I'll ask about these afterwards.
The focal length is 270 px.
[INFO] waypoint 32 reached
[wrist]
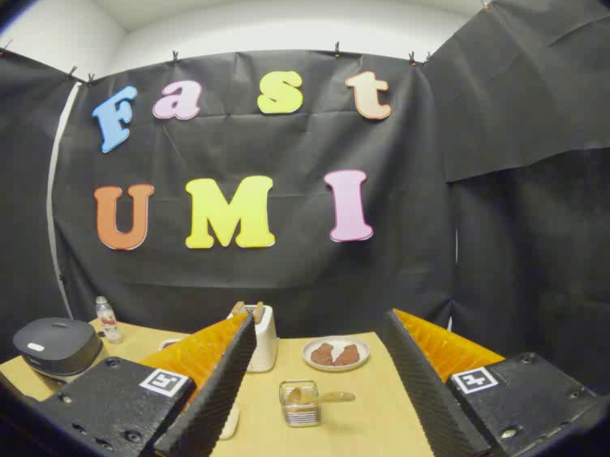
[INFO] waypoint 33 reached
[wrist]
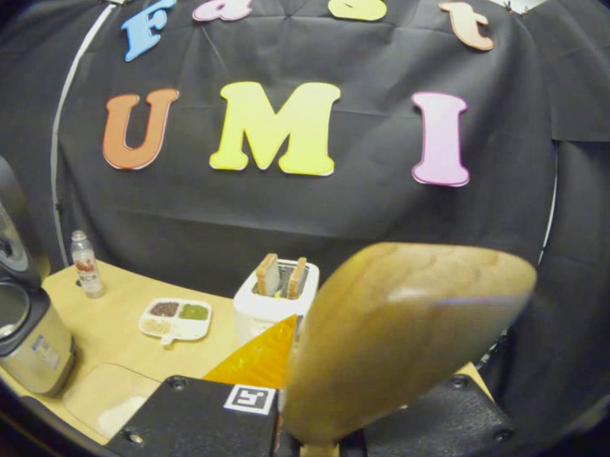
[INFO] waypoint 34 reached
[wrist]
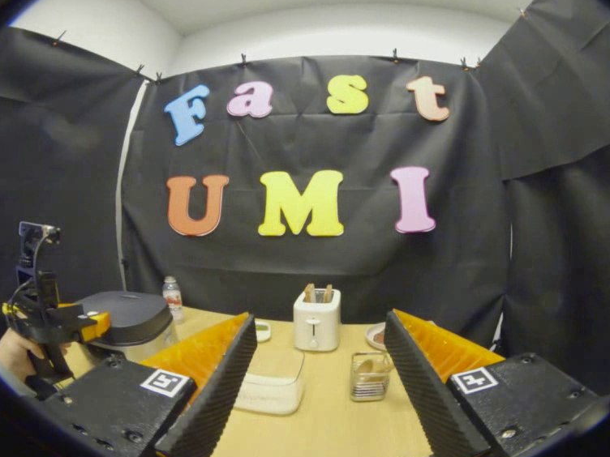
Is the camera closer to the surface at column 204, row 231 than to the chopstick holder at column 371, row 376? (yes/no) No.
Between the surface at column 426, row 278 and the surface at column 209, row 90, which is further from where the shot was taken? The surface at column 209, row 90.
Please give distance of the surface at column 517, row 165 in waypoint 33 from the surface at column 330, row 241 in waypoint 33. 64.7 centimeters.
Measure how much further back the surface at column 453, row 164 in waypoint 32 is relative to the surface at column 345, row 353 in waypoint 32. 27.0 centimeters.
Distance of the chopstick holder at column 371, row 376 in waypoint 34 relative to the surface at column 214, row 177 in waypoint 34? 104.6 centimeters.
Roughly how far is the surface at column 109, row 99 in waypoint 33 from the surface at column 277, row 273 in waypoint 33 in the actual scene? 88.7 centimeters.
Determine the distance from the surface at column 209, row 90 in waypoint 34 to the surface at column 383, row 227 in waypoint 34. 119.3 centimeters.
